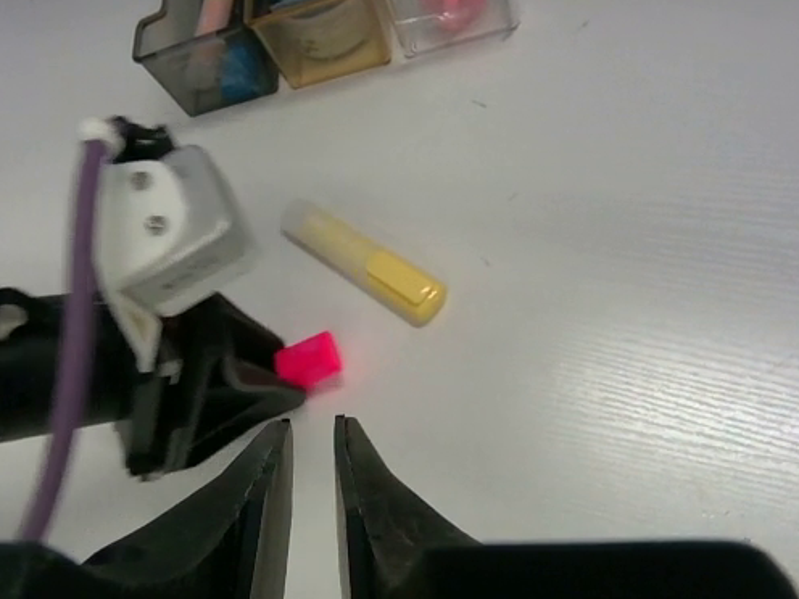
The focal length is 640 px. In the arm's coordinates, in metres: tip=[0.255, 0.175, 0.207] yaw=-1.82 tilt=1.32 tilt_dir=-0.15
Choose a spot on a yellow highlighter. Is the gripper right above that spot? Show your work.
Yellow highlighter: pixel (372, 266)
Spot straight below the gripper: (459, 538)
Offset right in the picture ≈ -0.030 m
Offset up in the picture ≈ 0.144 m
Picture right, in the arm's axes = (cos(yaw), sin(yaw)) = (cos(-1.82), sin(-1.82)) = (-0.247, -0.969)
Picture up, in the arm's axes = (-sin(yaw), cos(yaw)) = (0.969, -0.247)
Move = offset right × picture right + offset up × picture up = -0.030 × (-0.247, -0.969) + 0.144 × (0.969, -0.247) = (0.147, -0.006) m
Target = tip + move = (0.255, 0.175) + (0.147, -0.006) = (0.402, 0.169) m
Distance to move = √(0.147² + (-0.006)²) = 0.147 m
Lined up (within 0.02 m)? 0.147 ≥ 0.02, so no
